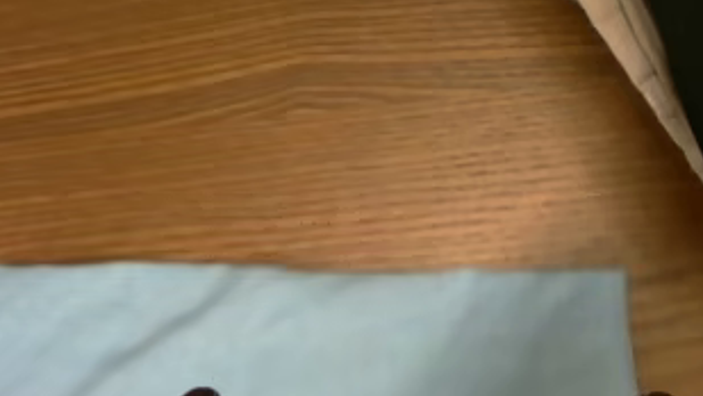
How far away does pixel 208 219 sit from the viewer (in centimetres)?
32.3

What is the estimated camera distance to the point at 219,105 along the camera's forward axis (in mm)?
330

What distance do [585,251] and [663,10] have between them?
5.00 inches

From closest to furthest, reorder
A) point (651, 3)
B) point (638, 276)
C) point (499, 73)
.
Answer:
point (651, 3), point (638, 276), point (499, 73)

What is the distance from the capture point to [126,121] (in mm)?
338

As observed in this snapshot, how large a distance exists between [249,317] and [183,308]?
0.03 meters

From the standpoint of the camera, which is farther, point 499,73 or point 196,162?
point 196,162

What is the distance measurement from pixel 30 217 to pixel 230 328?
106mm

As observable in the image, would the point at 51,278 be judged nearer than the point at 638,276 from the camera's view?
No

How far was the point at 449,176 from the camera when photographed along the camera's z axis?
0.997ft

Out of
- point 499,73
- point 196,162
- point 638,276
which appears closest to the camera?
point 638,276

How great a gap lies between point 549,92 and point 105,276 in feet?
0.67

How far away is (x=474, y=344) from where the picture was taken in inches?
11.49

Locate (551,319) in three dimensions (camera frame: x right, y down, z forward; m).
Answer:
(0.079, 0.048, 0.287)

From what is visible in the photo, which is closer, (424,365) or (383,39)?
(424,365)

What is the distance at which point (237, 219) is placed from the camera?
0.32m

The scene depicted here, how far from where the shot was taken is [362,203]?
0.31 metres

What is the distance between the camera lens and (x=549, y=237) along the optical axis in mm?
291

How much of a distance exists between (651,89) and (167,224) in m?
0.21

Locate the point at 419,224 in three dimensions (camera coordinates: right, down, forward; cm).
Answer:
(2.9, 1.1, 30.4)

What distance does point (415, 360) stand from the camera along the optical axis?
0.971ft

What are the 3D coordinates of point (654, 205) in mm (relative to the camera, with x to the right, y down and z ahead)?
(121, 3, 284)

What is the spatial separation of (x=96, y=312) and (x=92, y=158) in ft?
0.22
